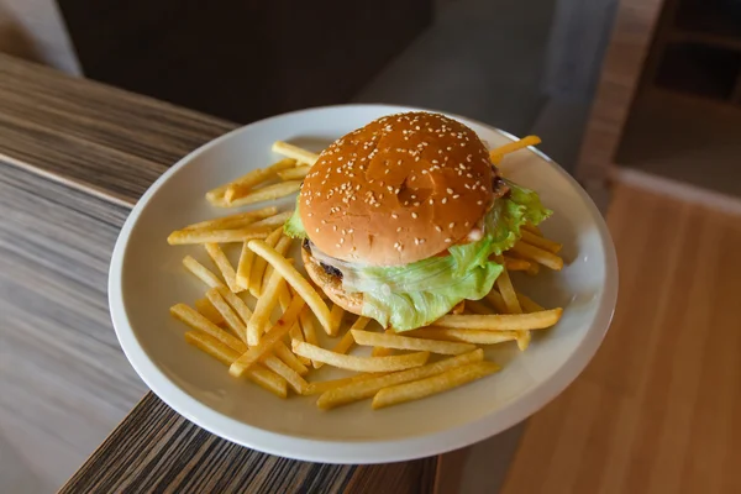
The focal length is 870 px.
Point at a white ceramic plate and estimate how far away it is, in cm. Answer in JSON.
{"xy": [350, 424], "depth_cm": 41.4}
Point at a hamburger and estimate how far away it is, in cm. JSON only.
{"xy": [408, 219], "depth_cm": 43.2}
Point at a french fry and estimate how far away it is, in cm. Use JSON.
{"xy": [392, 380], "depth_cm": 42.5}
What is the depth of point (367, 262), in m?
0.440
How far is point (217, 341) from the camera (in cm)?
44.9
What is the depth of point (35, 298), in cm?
53.7
